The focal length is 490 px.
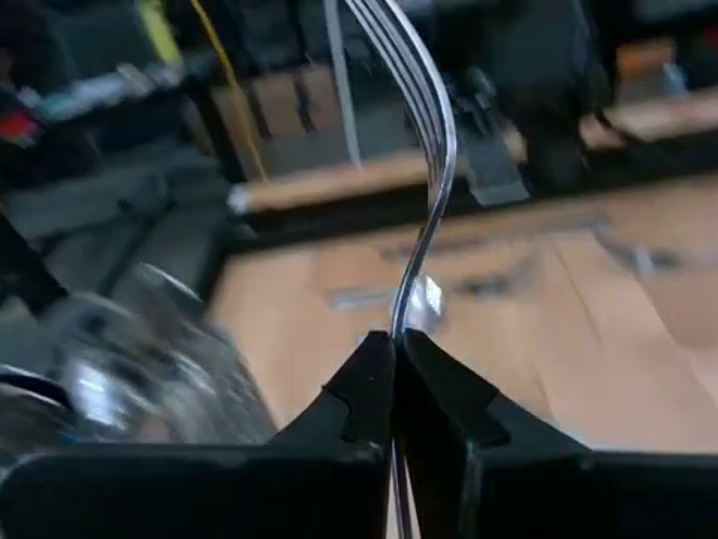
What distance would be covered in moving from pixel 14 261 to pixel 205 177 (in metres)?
1.38

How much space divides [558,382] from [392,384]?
0.928 ft

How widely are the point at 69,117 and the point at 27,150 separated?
0.23m

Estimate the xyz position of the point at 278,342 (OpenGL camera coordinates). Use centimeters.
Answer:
(-7.1, -6.4, -42.6)

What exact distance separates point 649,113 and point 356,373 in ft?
2.06

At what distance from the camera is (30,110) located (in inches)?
72.78

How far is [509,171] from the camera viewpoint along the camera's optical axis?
519 millimetres

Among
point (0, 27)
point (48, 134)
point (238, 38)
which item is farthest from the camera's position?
point (238, 38)

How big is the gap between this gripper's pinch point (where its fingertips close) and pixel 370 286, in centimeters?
34.7

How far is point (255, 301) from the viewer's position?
47.8cm

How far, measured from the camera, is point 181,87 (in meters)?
1.70

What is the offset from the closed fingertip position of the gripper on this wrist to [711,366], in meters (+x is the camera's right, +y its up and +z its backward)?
(0.219, -0.041, -0.206)

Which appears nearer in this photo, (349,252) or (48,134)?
(349,252)

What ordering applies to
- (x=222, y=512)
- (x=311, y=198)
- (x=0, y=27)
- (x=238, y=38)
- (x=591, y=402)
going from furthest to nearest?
(x=238, y=38) → (x=0, y=27) → (x=311, y=198) → (x=591, y=402) → (x=222, y=512)

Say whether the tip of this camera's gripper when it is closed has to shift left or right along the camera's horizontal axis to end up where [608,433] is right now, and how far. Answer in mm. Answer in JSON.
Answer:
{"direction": "right", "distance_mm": 145}

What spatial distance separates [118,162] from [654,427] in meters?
3.38

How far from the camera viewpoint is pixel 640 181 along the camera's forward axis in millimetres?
474

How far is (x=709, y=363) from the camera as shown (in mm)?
318

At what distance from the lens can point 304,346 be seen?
414 millimetres

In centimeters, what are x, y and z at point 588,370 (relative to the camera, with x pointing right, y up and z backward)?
(15.5, -6.9, -33.4)

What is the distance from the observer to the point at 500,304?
1.310 ft

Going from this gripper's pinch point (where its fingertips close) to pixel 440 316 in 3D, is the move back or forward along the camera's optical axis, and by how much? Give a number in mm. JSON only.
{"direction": "forward", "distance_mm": 295}

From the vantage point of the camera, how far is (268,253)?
21.25 inches

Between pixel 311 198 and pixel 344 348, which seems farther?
pixel 311 198

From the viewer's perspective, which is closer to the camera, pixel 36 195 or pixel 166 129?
pixel 166 129

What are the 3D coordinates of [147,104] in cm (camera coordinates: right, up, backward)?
(-75.5, 58.9, -169.0)

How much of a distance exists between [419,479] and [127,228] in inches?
115.31
